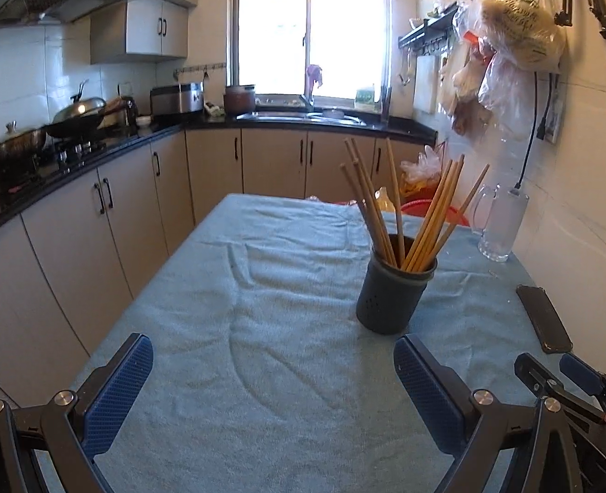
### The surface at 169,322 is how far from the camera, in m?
Its depth is about 0.316 metres.

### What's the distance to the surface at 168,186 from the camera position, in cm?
I'd say 140.6 centimetres.

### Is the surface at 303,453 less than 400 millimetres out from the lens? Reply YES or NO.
YES.

